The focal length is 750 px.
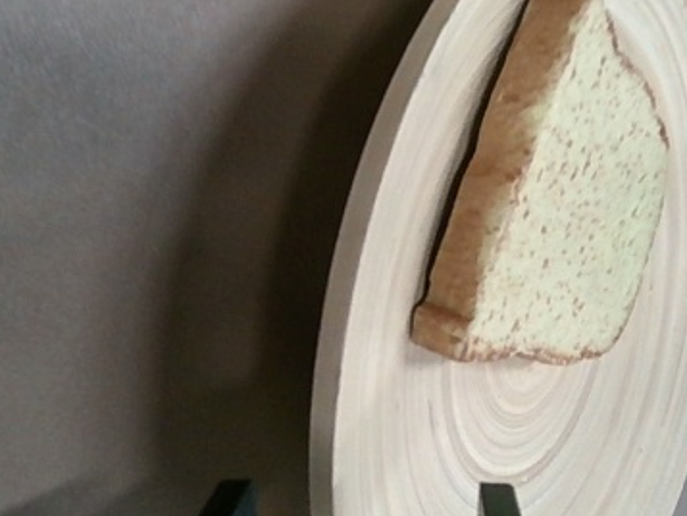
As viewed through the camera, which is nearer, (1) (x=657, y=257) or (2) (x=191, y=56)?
(2) (x=191, y=56)

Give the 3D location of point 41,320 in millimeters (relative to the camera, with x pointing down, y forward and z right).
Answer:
(13, 158, -61)

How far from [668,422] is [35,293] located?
322mm

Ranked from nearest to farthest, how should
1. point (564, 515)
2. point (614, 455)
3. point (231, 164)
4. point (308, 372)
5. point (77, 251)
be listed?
point (77, 251) → point (231, 164) → point (308, 372) → point (564, 515) → point (614, 455)

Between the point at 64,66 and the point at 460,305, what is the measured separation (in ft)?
0.375

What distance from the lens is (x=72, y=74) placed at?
0.512ft

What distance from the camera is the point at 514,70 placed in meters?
0.211

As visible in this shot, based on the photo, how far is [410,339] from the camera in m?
0.212

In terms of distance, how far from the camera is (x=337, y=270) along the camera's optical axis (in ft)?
0.555

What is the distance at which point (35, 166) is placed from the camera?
153 mm

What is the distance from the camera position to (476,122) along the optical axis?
0.701ft

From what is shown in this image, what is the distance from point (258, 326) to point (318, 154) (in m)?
0.050

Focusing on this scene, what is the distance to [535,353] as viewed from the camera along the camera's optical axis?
24.8 centimetres

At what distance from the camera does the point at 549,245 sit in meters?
0.233

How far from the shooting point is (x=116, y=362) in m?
0.171

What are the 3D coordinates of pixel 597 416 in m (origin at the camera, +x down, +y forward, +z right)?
(0.073, 0.334, 0.117)

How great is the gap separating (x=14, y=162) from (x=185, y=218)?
0.041 m

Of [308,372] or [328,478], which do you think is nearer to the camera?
[328,478]

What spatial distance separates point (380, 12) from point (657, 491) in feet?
0.915

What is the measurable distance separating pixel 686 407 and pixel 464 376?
0.625 ft

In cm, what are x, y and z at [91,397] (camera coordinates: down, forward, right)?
(3.1, 16.8, -5.5)

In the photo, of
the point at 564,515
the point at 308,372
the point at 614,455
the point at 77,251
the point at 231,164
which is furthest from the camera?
the point at 614,455

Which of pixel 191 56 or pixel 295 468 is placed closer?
pixel 191 56
